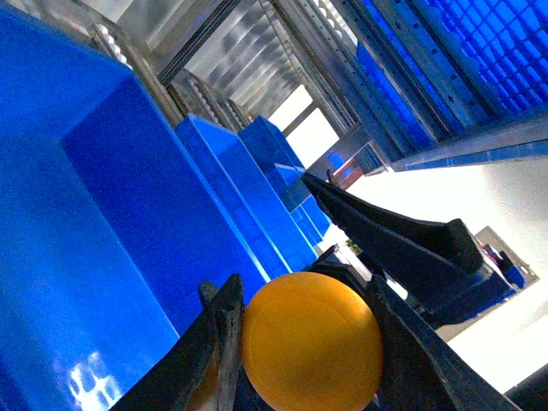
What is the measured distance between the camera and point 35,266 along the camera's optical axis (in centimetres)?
37.0

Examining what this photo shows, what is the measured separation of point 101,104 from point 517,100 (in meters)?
0.517

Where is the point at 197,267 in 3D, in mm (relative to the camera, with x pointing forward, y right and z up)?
(456, -102, -77)

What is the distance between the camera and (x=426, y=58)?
1.445ft

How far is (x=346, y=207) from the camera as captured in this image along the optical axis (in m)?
0.185

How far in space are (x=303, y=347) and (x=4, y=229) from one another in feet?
1.338

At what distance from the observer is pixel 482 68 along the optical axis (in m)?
0.394

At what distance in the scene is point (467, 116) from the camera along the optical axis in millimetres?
436

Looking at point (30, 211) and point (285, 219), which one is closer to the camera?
point (30, 211)

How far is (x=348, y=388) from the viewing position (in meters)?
0.082

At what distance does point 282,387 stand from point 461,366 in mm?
41

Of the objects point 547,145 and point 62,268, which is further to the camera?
point 62,268

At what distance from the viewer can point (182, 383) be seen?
6.2 centimetres

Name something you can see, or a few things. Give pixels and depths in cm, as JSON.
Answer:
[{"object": "yellow button", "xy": [310, 342], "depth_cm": 8.4}]

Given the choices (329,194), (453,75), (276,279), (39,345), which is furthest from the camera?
(453,75)

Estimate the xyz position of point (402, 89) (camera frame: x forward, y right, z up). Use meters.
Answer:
(0.610, 0.230, 0.216)

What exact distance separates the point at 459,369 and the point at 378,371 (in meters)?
0.022

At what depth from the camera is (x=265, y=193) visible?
0.888 metres
